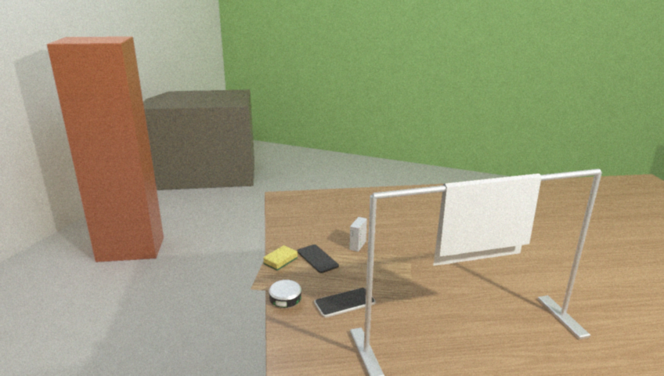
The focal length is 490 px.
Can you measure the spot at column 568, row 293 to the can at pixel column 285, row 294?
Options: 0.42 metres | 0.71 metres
0.71 metres
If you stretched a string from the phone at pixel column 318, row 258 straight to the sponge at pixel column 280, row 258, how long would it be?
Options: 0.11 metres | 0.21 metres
0.11 metres
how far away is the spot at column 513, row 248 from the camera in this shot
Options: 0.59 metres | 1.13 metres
1.13 metres
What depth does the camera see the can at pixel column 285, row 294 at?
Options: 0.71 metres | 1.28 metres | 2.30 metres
1.28 metres
